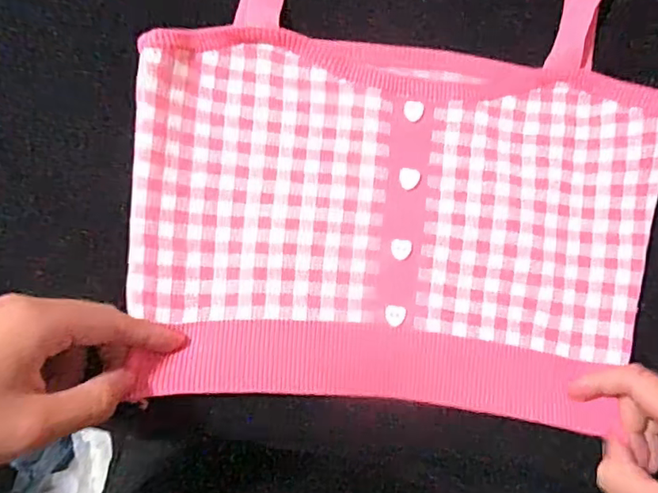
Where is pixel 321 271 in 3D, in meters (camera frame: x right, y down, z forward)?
(-0.004, 0.015, 0.341)

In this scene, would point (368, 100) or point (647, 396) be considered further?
point (368, 100)

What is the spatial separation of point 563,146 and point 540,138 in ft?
0.05

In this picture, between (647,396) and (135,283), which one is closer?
(647,396)

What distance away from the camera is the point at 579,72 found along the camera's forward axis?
1.133 feet

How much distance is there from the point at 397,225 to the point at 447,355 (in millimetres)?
87

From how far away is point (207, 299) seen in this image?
0.34 m

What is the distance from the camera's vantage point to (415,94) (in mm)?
351

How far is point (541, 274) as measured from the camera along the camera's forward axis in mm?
332

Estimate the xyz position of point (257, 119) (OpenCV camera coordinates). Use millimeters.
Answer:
(-44, -80, 354)

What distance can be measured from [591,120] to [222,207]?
0.24 meters

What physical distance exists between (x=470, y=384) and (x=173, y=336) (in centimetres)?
18.0

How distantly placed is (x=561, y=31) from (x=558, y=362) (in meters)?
0.22

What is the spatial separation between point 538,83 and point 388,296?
0.562 ft

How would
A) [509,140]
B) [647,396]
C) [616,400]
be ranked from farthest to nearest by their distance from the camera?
1. [509,140]
2. [616,400]
3. [647,396]

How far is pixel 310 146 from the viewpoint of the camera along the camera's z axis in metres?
0.35

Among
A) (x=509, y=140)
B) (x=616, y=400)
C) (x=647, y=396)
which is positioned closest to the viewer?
(x=647, y=396)

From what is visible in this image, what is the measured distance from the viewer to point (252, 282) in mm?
341

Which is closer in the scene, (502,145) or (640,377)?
(640,377)

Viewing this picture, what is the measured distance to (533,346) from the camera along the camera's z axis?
0.33 meters

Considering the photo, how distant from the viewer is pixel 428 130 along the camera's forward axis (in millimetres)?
348

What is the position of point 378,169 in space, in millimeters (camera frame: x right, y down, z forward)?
(32, -49, 347)

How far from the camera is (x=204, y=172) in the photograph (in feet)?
1.14
